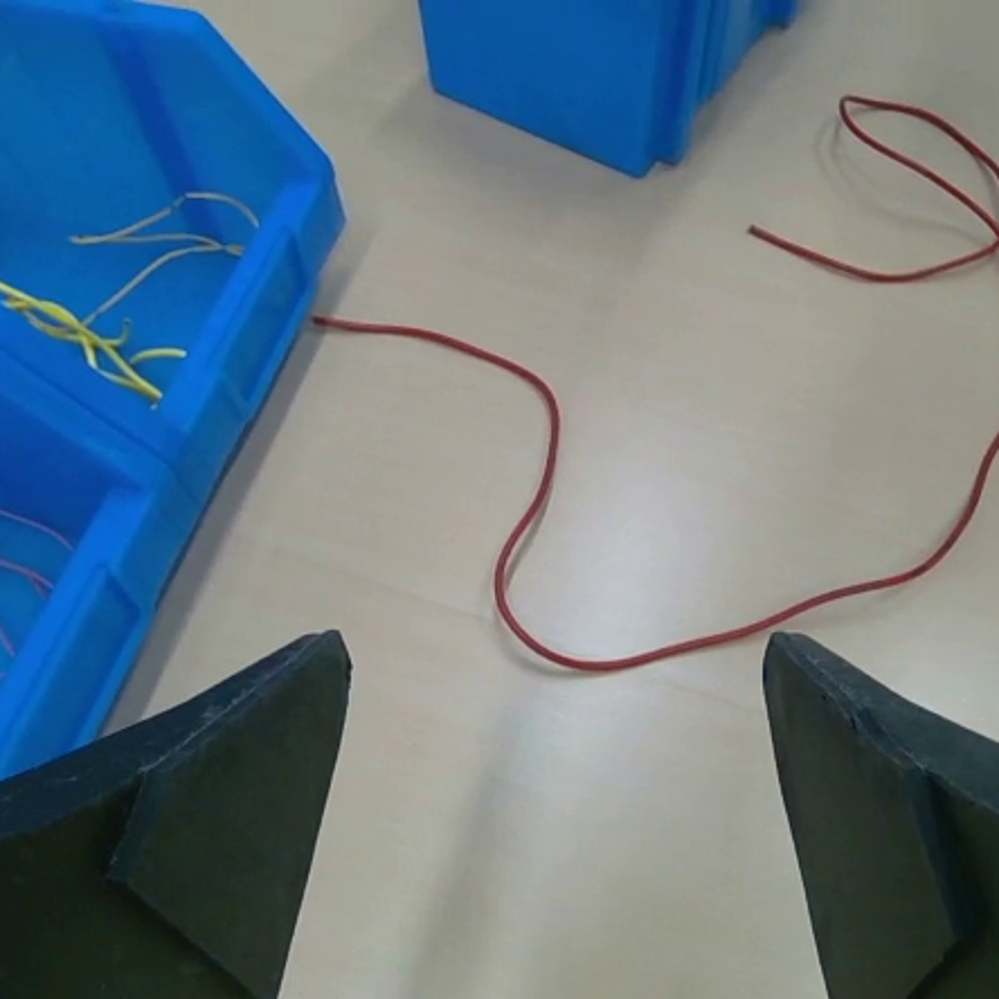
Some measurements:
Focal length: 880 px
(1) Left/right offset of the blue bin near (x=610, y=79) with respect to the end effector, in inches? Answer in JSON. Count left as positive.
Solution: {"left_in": -0.7}
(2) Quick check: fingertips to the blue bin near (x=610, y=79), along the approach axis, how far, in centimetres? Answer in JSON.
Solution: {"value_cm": 33.9}
